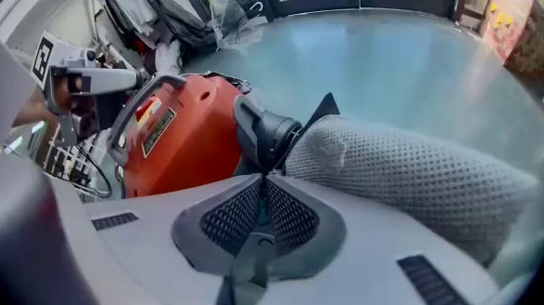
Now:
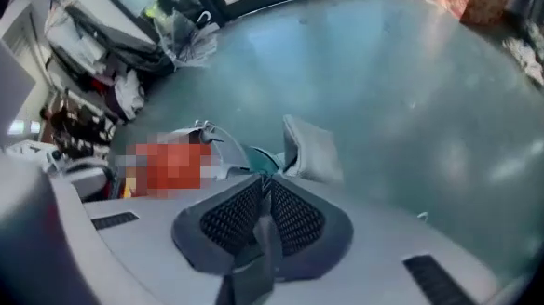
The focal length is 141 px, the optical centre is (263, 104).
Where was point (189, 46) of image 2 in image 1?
[235, 32]
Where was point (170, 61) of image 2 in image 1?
[214, 41]
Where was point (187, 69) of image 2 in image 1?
[229, 51]
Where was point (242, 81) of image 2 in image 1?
[279, 72]
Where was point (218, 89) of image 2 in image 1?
[253, 75]
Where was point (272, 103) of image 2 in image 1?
[304, 98]
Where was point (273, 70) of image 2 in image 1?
[312, 68]
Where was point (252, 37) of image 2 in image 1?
[297, 37]
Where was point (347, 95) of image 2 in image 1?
[381, 108]
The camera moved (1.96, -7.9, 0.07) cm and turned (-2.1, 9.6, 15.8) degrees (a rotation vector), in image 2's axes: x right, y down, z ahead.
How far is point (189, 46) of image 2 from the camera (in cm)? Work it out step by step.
In image 1: (235, 32)
Lens distortion: too large to triangulate
Depth by eye ≈ 117.2 cm
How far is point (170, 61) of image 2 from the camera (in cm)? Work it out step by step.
In image 1: (214, 41)
Lens distortion: too large to triangulate
Depth by eye ≈ 121.0 cm
